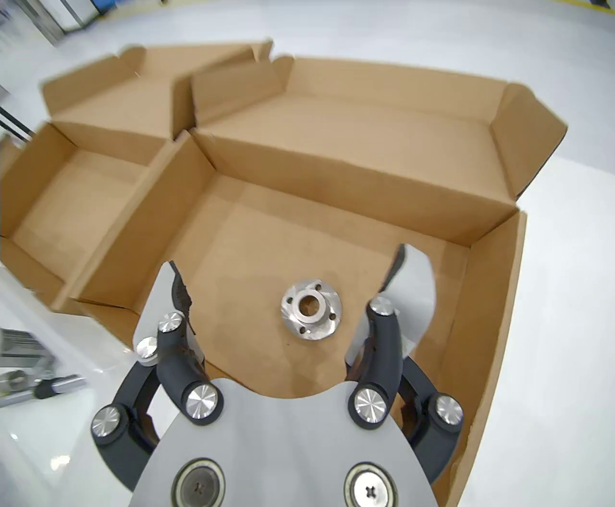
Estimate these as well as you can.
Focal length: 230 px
At what distance from the camera does the spot at <369, 15> appear?
(a) 107.9 cm
(b) 246.1 cm
(c) 163.0 cm
(d) 71.4 cm
(c) 163.0 cm
what is distance of the spot at <132, 293> to the camera
(a) 17.2 cm
(b) 35.9 cm
(c) 11.9 cm
(d) 24.8 cm
(d) 24.8 cm
Compute the depth of the spot at <250, 238> in camera coordinates.
(a) 26.5 cm
(b) 39.2 cm
(c) 17.9 cm
(a) 26.5 cm
So how far away from us is the spot at <123, 42> in this picture?
(a) 584.7 cm
(b) 208.4 cm
(c) 349.1 cm
(d) 124.4 cm
(b) 208.4 cm
How far apart are the spot at <101, 66> and the spot at <123, 42> in real space, point to point?
(a) 187.0 cm
(b) 277.9 cm
(b) 277.9 cm
